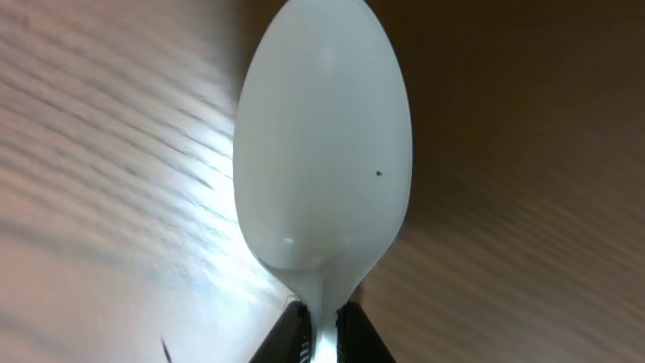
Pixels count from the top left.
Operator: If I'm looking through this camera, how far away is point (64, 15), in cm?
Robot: 9.0
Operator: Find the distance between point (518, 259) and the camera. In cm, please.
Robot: 12.4
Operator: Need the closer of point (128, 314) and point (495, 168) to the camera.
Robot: point (495, 168)
